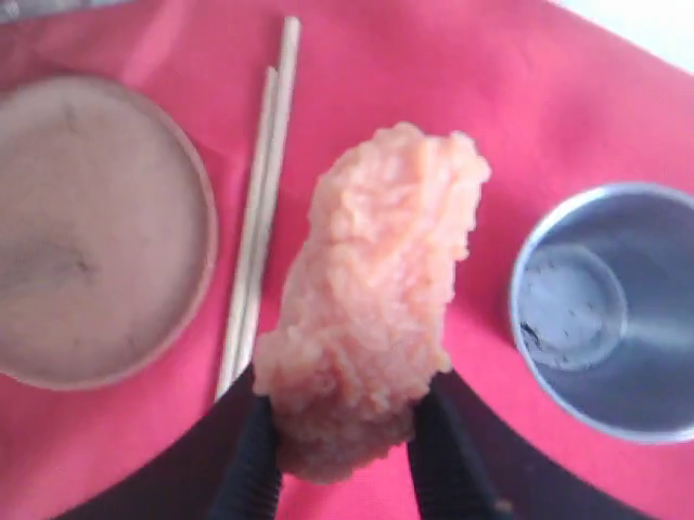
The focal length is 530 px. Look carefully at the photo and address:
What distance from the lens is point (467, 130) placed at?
0.255 metres

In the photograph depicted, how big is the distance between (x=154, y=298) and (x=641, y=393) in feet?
0.708

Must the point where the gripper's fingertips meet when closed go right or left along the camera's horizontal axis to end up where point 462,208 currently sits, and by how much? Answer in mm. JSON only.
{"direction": "right", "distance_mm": 21}

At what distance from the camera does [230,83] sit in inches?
10.72

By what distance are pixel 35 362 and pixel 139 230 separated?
84 millimetres

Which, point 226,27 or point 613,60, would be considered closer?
point 613,60

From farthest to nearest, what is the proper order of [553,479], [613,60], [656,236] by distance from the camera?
[613,60] > [656,236] > [553,479]

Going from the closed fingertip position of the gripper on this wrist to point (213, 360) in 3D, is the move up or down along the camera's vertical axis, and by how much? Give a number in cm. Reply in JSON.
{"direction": "down", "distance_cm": 2.7}

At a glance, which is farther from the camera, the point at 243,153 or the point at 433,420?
the point at 243,153

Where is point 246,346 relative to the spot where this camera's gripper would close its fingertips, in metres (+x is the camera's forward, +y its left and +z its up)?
(0.142, 0.049, -0.019)

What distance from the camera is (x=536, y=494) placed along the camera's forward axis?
6.4 centimetres

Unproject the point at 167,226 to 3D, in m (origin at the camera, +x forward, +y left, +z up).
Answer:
(0.267, 0.088, 0.006)

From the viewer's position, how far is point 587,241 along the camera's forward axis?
23.9cm

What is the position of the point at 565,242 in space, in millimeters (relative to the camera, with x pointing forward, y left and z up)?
(246, -101, -2)

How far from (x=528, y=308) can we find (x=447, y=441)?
18.5 cm

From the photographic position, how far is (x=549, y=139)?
24.9cm

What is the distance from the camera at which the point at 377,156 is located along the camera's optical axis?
10.4 centimetres

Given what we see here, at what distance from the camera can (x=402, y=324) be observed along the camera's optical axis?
97 millimetres

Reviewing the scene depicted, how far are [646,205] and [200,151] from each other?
0.658 ft

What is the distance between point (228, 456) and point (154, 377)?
0.709ft

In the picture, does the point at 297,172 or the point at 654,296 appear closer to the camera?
the point at 654,296

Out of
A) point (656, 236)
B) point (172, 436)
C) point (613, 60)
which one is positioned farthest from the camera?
point (172, 436)

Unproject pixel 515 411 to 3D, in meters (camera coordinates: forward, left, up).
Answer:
(0.249, -0.079, -0.080)

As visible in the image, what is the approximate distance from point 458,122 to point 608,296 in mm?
106

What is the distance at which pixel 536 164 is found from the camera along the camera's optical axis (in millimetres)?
250

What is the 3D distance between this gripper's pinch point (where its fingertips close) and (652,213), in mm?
134

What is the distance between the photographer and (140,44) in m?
0.278
